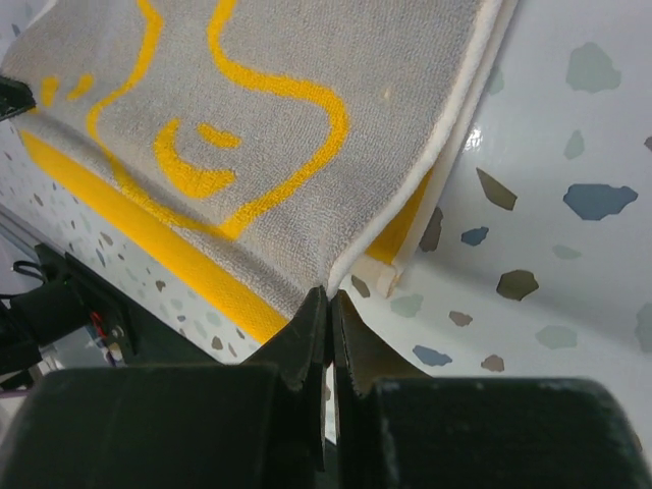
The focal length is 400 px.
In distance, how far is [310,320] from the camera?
0.357ft

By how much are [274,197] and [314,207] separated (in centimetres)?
1.9

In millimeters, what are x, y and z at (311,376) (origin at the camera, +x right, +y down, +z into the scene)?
(-4, 23, 73)

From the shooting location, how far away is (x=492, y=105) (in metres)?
0.13

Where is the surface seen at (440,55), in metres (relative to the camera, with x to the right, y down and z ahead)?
(0.034, -0.063, 0.128)

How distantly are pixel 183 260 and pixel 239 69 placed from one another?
8.6 centimetres

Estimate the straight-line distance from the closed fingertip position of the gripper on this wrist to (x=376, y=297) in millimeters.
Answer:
55

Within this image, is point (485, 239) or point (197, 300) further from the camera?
point (197, 300)

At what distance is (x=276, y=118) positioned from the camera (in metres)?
0.16

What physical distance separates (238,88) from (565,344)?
0.549ft

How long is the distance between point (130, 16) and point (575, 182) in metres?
0.21

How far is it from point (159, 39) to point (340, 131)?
0.361 ft

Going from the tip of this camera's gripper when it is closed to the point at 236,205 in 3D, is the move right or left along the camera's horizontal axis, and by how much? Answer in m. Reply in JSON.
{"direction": "left", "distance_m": 0.039}

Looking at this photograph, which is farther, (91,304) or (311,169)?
(91,304)

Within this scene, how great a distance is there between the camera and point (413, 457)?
29 mm

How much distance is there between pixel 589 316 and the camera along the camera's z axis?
0.14 meters

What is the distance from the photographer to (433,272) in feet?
0.56

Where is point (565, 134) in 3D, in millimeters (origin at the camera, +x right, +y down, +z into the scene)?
(71, -35, 122)

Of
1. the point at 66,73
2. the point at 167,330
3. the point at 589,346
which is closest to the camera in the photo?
the point at 589,346

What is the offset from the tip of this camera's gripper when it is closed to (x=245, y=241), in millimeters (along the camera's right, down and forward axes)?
(-35, -21, 14)

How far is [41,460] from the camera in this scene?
2.9 cm

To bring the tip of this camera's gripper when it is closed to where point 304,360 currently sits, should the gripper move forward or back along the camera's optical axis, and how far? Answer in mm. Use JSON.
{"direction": "back", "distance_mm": 67}

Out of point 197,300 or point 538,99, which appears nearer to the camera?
point 538,99

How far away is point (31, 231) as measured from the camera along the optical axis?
1.706ft

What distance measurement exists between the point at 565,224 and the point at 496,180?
1.05 inches

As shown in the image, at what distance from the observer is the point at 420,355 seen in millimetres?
197

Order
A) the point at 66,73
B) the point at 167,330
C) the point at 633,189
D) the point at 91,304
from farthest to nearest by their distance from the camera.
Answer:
1. the point at 91,304
2. the point at 167,330
3. the point at 66,73
4. the point at 633,189
